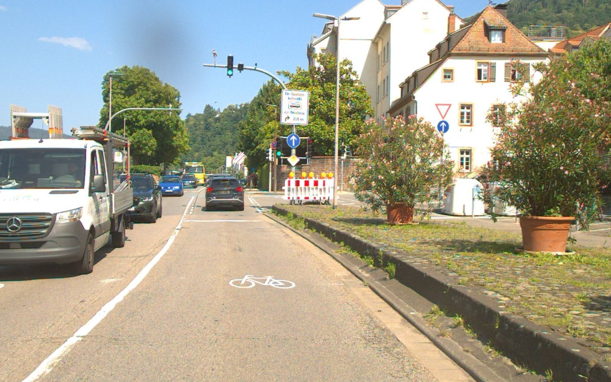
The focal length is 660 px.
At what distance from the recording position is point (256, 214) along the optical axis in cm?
2735

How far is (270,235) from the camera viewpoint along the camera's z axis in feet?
59.7

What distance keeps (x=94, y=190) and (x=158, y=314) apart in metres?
4.60

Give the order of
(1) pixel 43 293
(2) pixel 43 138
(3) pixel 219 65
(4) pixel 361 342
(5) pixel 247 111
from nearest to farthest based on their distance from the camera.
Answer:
(4) pixel 361 342 < (1) pixel 43 293 < (2) pixel 43 138 < (3) pixel 219 65 < (5) pixel 247 111

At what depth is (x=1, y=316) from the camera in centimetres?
752

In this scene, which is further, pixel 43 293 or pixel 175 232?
pixel 175 232

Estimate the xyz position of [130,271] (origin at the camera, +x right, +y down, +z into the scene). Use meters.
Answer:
(-2.93, 1.28, 10.95)

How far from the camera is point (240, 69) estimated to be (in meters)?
29.3

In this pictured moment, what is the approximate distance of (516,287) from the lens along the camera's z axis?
6.81 meters

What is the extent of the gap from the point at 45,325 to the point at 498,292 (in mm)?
4702

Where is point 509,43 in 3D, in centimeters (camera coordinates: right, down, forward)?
(1517, -1042, 4946)

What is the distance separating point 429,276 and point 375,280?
175cm

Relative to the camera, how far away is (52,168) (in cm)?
1231

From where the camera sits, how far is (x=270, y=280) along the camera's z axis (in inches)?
398

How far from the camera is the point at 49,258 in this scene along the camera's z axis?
404 inches

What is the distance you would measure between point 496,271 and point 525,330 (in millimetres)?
2725

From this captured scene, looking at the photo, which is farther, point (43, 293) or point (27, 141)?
point (27, 141)

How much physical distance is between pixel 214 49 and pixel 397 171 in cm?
1572

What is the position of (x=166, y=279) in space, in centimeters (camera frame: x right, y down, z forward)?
(-214, 129, 1006)

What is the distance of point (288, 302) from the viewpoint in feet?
27.2

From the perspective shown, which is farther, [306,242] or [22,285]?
[306,242]

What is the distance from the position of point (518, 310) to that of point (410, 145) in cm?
1029

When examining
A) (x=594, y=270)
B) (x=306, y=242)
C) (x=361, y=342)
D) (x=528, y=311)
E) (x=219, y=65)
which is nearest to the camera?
(x=528, y=311)
